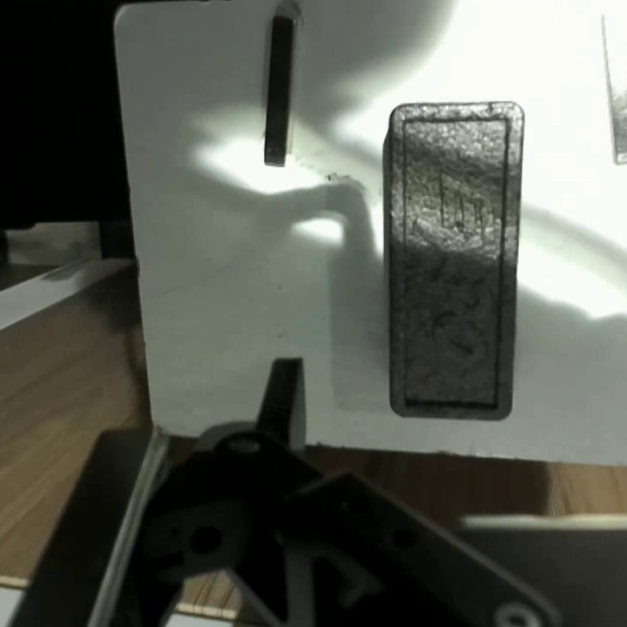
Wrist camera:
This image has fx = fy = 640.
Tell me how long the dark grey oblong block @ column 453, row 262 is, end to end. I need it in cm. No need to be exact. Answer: 13 cm
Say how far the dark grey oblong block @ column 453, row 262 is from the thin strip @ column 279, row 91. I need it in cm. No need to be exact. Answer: 11 cm
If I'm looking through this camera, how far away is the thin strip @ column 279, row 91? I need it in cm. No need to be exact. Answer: 28 cm
